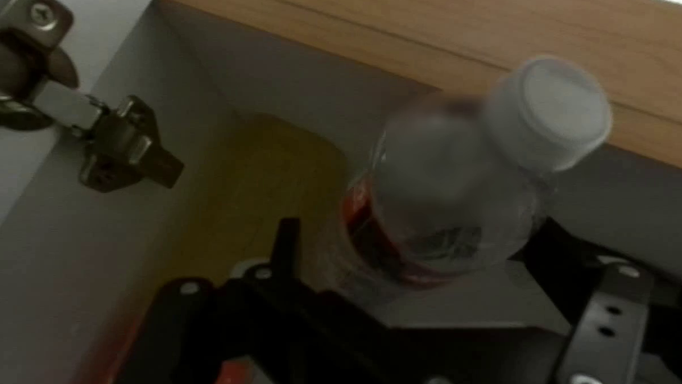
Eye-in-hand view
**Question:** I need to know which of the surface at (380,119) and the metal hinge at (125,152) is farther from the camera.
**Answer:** The surface at (380,119)

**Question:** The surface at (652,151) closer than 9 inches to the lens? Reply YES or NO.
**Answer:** YES

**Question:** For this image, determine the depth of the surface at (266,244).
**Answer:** Approximately 10.2 inches

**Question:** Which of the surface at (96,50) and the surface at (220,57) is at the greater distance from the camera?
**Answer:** The surface at (220,57)

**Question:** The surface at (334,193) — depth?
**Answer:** Approximately 10.9 inches

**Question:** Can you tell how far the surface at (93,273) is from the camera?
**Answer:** Approximately 9.2 inches

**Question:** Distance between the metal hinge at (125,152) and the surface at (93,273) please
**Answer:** Approximately 3.4 inches

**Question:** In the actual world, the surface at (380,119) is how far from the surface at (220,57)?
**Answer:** Approximately 3.7 inches

